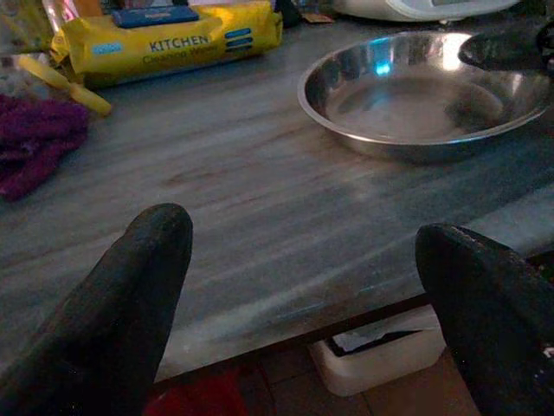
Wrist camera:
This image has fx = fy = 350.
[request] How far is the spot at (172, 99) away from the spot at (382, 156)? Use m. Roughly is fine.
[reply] Around 0.21 metres, point to point.
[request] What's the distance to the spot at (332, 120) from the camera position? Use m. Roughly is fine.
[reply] Its depth is about 0.26 metres.
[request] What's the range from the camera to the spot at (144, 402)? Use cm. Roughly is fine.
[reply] 7 centimetres.
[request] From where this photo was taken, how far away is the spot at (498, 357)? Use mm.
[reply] It's roughly 65 millimetres from the lens.
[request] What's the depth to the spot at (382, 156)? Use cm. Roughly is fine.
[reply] The depth is 21 centimetres.
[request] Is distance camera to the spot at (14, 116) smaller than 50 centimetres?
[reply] Yep
